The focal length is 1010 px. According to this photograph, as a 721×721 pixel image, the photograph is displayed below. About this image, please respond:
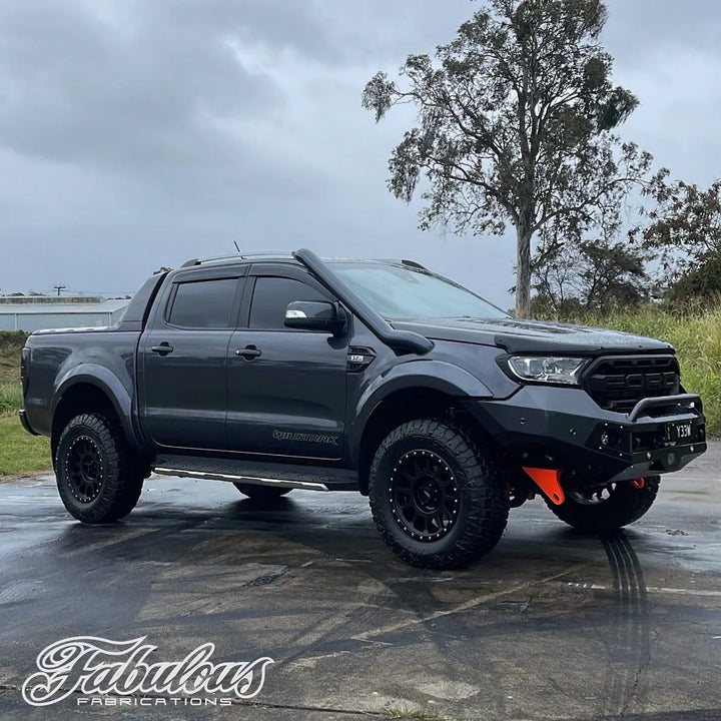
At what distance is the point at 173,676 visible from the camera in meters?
4.09

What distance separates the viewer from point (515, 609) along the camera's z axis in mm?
4949

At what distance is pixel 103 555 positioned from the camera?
254 inches

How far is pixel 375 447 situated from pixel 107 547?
2.00 metres

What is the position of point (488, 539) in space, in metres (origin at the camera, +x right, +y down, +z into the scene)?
(0.69, 0.97, 5.51)

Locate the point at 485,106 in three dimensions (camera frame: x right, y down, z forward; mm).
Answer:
(5301, -10794, 43031)

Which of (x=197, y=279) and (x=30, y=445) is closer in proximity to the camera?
(x=197, y=279)

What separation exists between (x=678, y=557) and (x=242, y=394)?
2.89 m

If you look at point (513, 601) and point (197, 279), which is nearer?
point (513, 601)

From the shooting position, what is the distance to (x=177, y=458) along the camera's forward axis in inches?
281

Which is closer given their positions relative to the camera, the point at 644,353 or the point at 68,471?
the point at 644,353

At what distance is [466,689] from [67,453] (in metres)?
4.73

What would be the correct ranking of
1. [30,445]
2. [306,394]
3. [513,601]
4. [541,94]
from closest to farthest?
[513,601] → [306,394] → [30,445] → [541,94]

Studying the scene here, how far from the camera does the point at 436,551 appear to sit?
5594 millimetres

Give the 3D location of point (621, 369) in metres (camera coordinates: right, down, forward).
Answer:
(1.42, 0.05, 5.52)

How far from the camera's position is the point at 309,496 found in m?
8.99

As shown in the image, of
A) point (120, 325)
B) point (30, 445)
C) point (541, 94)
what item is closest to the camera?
point (120, 325)

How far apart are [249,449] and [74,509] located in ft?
6.00

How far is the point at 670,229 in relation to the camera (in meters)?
41.9

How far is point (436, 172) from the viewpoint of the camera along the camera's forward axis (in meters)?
42.9

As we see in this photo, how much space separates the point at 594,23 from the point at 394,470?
135 feet

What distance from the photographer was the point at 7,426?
55.0ft

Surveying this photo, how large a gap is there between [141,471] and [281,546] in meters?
1.50
